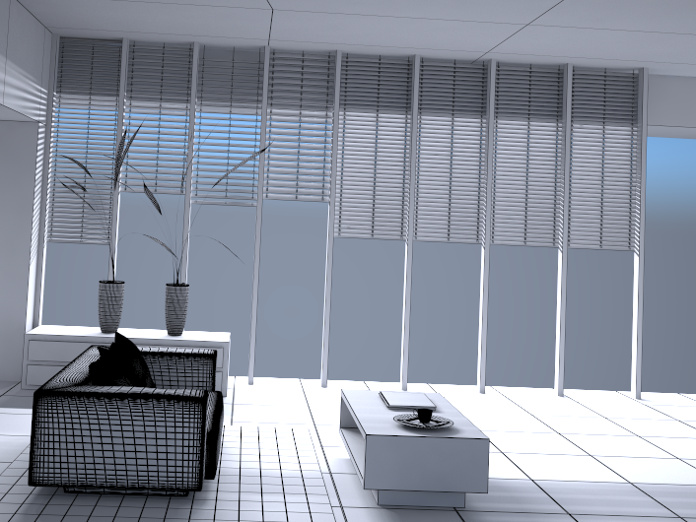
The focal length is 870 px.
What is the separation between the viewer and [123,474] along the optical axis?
14.8ft

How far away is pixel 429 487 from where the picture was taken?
4689 mm

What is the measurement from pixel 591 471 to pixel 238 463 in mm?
2214

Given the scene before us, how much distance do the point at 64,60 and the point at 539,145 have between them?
4525mm

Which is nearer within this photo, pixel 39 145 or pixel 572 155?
pixel 39 145

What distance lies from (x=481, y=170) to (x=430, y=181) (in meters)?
0.50

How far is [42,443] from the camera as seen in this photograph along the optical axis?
4448 mm

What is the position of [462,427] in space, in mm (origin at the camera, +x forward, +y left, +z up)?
(4923, -621, -901)

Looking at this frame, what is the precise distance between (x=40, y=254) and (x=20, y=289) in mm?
401

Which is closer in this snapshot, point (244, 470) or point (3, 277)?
point (244, 470)

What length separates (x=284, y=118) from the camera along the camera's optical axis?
25.9 ft

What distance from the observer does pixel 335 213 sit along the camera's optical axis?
8.00 m

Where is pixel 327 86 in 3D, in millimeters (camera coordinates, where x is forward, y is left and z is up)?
(7943, 185, 1621)

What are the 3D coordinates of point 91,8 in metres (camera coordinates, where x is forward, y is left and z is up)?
(6.50, 2.00, 1.96)

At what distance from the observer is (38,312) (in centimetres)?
761

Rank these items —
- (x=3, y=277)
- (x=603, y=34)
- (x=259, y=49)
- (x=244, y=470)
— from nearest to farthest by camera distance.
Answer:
(x=244, y=470), (x=603, y=34), (x=3, y=277), (x=259, y=49)

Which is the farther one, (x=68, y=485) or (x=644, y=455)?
(x=644, y=455)

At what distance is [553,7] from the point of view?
6.05 m

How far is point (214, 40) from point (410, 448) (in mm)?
4409

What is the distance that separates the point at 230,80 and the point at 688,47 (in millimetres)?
3940

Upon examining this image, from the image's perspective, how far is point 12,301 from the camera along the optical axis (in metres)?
7.33

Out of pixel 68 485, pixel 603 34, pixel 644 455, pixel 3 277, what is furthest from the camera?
pixel 3 277

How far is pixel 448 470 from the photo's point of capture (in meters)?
4.70
